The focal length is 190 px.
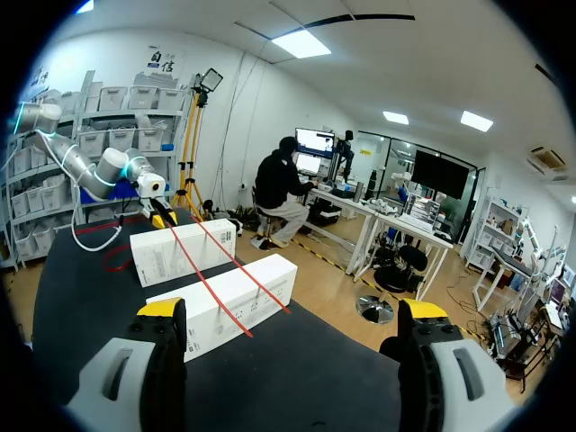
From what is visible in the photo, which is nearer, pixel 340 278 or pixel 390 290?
pixel 390 290

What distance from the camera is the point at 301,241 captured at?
2502 millimetres

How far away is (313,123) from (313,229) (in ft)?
8.383

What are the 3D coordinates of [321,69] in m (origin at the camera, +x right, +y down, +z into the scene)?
(0.480, -2.477, 2.374)

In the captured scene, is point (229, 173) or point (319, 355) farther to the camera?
point (229, 173)

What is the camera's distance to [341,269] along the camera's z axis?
79.80 inches

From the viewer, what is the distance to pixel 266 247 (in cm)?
214.2

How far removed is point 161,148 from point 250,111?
1566mm

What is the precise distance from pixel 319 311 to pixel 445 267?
2659mm

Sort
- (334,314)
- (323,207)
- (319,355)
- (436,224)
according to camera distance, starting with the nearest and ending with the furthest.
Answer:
1. (319,355)
2. (334,314)
3. (436,224)
4. (323,207)

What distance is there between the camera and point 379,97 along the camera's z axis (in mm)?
2830

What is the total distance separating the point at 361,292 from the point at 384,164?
15.452 feet

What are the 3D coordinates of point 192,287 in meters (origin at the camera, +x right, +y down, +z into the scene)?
(-0.155, 0.104, 0.250)

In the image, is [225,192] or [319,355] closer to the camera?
[319,355]

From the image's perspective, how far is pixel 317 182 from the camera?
2.105 metres

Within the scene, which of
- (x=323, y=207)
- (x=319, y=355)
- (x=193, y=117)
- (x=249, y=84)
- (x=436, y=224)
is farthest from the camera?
(x=323, y=207)

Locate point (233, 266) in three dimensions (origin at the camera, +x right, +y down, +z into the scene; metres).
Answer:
(-0.163, 0.129, 0.496)

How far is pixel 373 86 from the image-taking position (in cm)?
245.9

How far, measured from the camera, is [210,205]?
6.680ft

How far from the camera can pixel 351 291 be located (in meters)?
1.678

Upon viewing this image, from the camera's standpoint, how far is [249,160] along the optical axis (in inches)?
116.04

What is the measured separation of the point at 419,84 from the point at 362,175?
13.053ft

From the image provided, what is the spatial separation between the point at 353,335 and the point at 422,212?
1.304 metres
